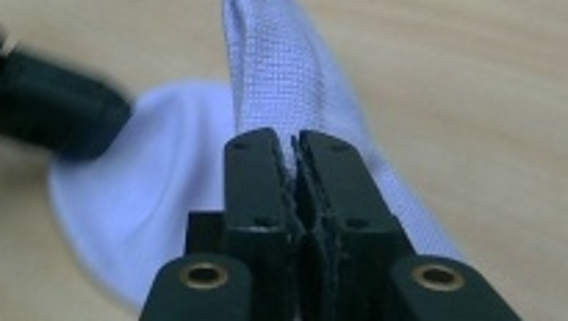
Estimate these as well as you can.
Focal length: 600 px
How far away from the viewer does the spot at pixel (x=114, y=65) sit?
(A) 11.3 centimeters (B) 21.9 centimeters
B
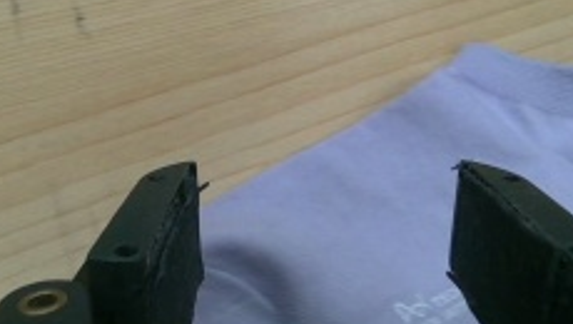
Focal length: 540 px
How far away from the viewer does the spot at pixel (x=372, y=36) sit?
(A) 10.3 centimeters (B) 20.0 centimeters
B
